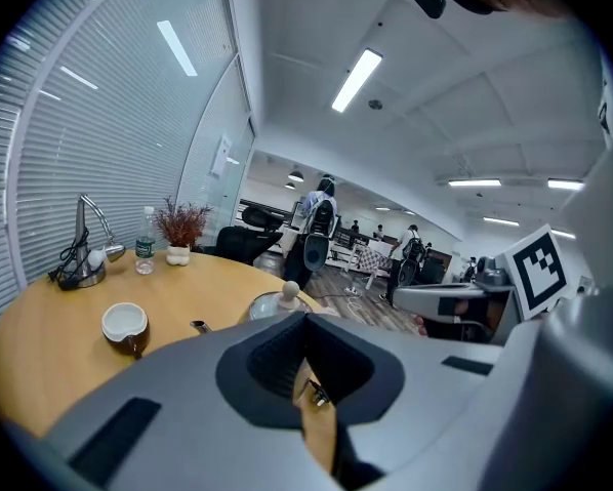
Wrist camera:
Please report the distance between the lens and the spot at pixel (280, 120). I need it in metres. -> ~2.723 m
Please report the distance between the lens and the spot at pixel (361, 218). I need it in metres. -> ~4.630 m
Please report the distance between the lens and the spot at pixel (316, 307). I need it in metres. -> ~0.600 m
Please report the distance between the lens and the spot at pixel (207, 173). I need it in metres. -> ~1.351 m
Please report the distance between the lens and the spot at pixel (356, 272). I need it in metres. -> ~3.948 m
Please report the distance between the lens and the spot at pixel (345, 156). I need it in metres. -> ~3.185 m
